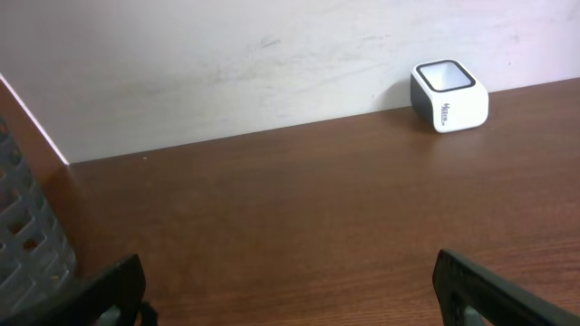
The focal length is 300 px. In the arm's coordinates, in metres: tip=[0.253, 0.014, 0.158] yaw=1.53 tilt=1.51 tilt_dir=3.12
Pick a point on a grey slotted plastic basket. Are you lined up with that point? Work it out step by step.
Grey slotted plastic basket: pixel (37, 254)
Spot straight below the gripper: below the picture
Gap right in the picture ≈ -0.249 m
Gap up in the picture ≈ 0.122 m
Picture right, in the arm's axes = (cos(yaw), sin(yaw)) = (cos(1.53), sin(1.53)) = (0.041, 0.999)
Picture up, in the arm's axes = (-sin(yaw), cos(yaw)) = (-0.999, 0.041)
Move = gap right × picture right + gap up × picture up = -0.249 × (0.041, 0.999) + 0.122 × (-0.999, 0.041) = (-0.132, -0.244) m
Goal = tip + move = (0.253, 0.014) + (-0.132, -0.244) = (0.121, -0.230) m
Length of the move = √((-0.132)² + (-0.244)²) = 0.277 m
Lined up (within 0.02 m)? 0.277 ≥ 0.02, so no
